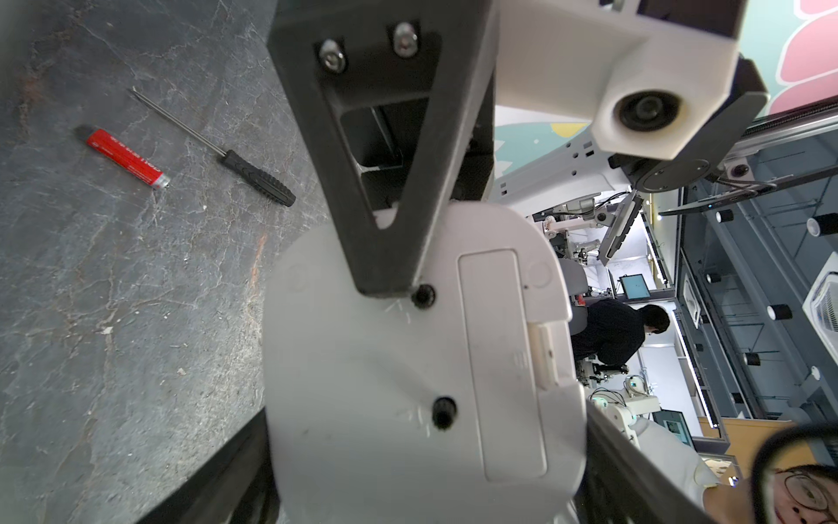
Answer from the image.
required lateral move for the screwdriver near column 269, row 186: Left.
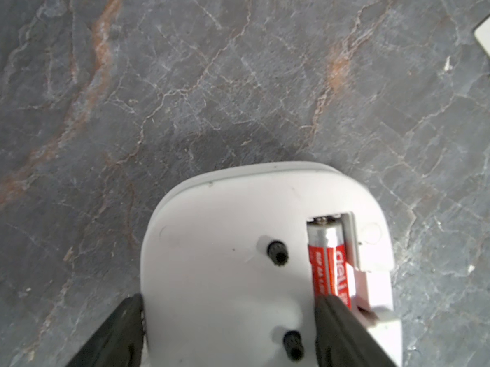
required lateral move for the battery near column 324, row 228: Right.
